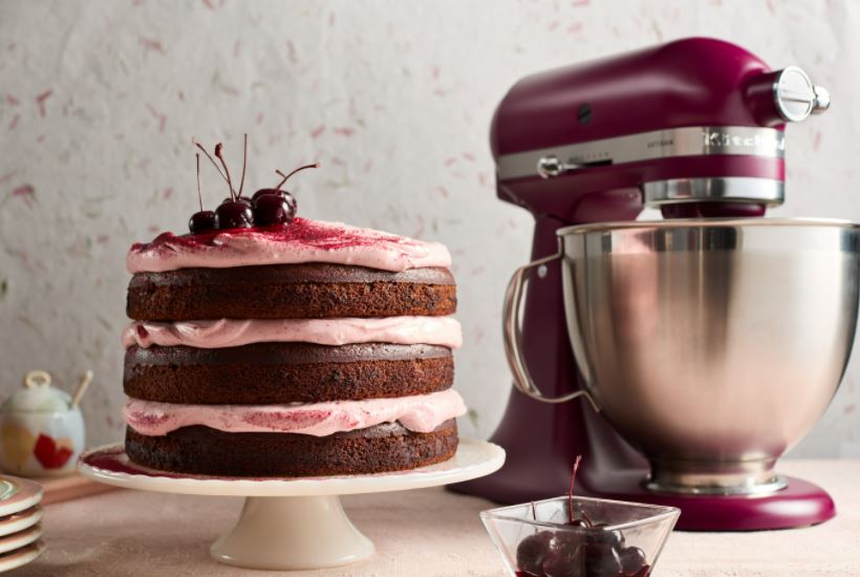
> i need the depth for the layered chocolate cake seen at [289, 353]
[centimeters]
The depth is 104.2 centimeters.
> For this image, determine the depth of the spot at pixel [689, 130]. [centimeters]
Looks like 116.3 centimeters.
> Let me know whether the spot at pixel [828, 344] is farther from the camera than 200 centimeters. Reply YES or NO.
NO
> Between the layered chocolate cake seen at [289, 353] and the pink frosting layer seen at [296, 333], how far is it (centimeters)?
It's about 1.4 centimeters.
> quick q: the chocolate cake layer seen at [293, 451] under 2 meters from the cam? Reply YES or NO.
YES
